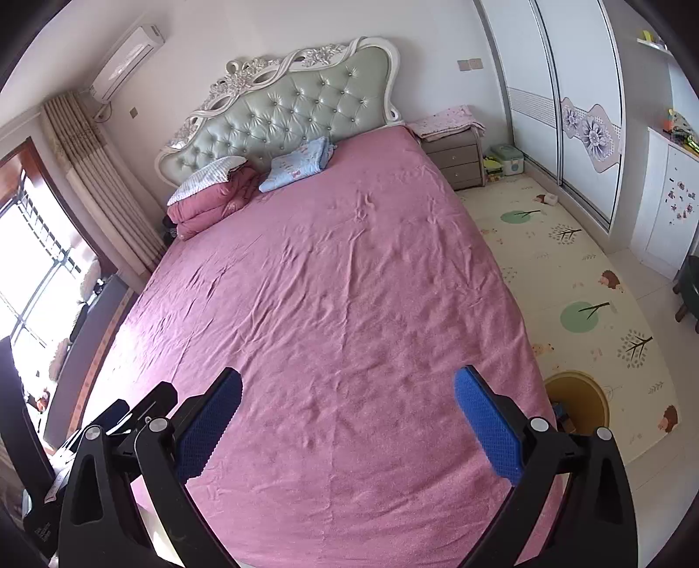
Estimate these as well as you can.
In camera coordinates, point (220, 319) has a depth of 33 in.
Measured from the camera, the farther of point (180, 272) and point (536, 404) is point (180, 272).
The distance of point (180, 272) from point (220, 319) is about 31 in.
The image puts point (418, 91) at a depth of 59 in.
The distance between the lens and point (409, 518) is 12 in.
